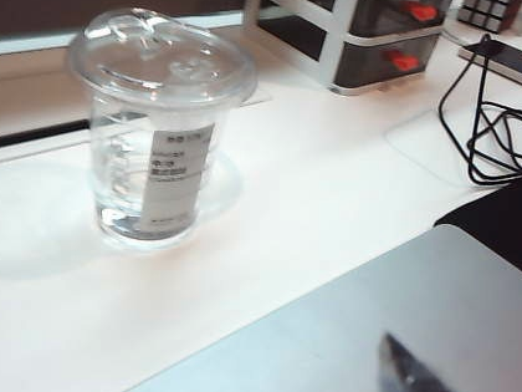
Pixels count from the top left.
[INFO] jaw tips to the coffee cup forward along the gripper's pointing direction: 0.17 m.
